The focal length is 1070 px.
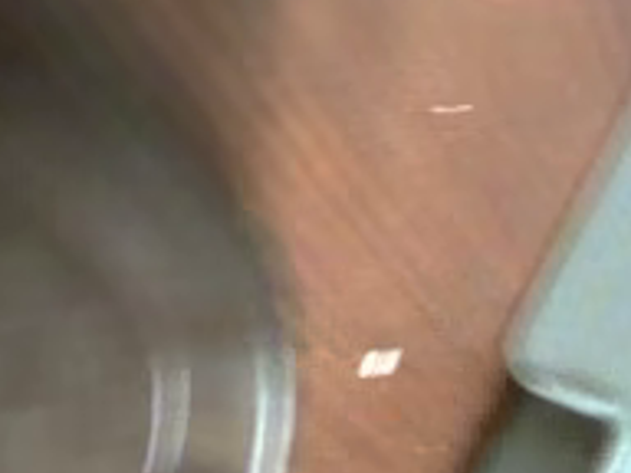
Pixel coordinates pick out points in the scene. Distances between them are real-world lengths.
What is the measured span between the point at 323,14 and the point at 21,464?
91mm

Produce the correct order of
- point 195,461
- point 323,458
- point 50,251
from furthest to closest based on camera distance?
point 323,458 > point 195,461 > point 50,251

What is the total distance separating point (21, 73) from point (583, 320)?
17.5cm

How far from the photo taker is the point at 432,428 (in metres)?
0.26

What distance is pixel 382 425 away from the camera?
0.24 m

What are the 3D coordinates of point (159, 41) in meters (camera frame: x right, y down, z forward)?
(-0.023, -0.029, 0.158)

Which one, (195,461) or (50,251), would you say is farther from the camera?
(195,461)

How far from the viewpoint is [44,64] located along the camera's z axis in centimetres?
14.0

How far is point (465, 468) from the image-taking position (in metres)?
0.28

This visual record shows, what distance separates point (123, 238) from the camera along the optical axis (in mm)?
158

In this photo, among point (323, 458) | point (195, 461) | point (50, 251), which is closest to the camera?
point (50, 251)

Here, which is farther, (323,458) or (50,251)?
(323,458)

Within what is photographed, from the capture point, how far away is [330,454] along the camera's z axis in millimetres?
226

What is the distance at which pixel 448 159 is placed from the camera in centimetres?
23.3

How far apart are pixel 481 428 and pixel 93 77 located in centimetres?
16.4

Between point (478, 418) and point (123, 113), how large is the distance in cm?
15.3

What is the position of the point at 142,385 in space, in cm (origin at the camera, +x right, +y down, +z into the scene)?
(-2.7, 2.4, 17.0)

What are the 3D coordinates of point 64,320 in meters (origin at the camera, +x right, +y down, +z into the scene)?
(-0.036, 0.012, 0.152)

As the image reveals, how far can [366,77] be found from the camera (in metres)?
0.20

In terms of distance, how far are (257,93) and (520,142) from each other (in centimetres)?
9.5

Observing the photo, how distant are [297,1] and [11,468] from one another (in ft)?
0.29

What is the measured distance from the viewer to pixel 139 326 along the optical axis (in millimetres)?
166
